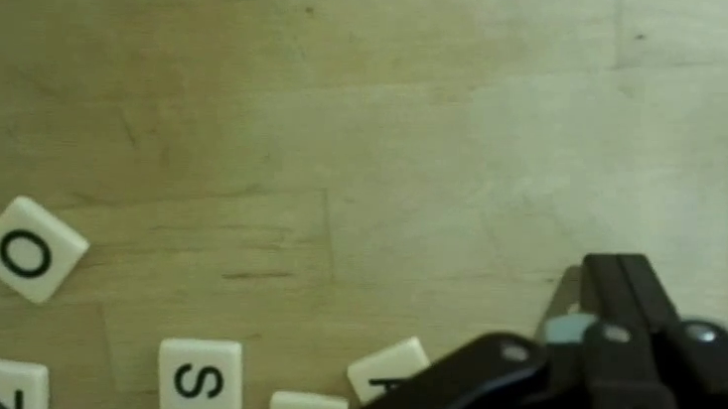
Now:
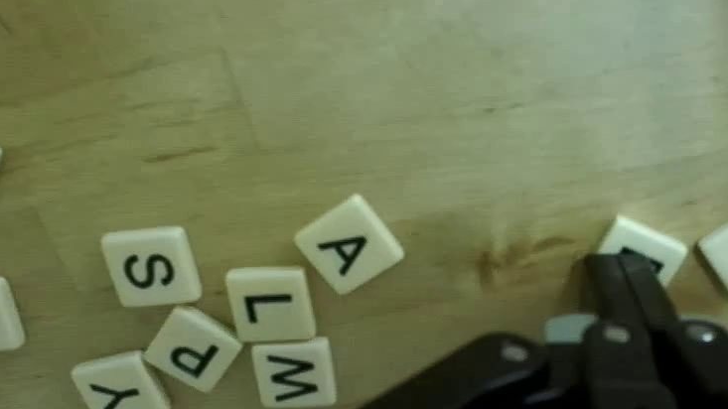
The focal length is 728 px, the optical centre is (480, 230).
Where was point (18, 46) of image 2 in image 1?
[137, 156]
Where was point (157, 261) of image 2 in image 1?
[209, 373]
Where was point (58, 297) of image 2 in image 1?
[95, 394]
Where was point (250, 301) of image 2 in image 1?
out of view
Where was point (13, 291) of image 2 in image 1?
[51, 382]
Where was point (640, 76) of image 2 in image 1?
[685, 272]
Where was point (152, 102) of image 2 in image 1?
[246, 225]
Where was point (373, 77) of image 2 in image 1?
[454, 235]
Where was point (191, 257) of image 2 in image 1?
[241, 374]
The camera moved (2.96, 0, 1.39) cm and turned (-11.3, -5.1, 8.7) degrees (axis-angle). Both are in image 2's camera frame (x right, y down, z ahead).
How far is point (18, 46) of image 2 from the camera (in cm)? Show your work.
Same point in image 1: (137, 156)
Lens distortion: small
Corrected for the turn = (137, 156) rotated by (11.3, 5.1, -8.7) degrees = (186, 61)
Disparity in x = 186 - 18 = 168 px
Pixels from centre = 186 - 480 = -294 px
Depth = (focal length * move right - pixels from centre * move ahead) / disparity = (728 * 2.96 - (-294) * 1.39) / 168 = (2154.88 - (-408.66)) / 168 = 2563.54 / 168 = 15.3 cm
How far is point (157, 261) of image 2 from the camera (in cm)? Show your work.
Same point in image 1: (209, 373)
Lens distortion: small
Corrected for the turn = (209, 373) rotated by (11.3, 5.1, -8.7) degrees = (299, 259)
Disparity in x = 299 - 157 = 142 px
Pixels from centre = 299 - 480 = -181 px
Depth = (focal length * move right - pixels from centre * move ahead) / disparity = (728 * 2.96 - (-181) * 1.39) / 142 = (2154.88 - (-251.59)) / 142 = 2406.47 / 142 = 16.9 cm
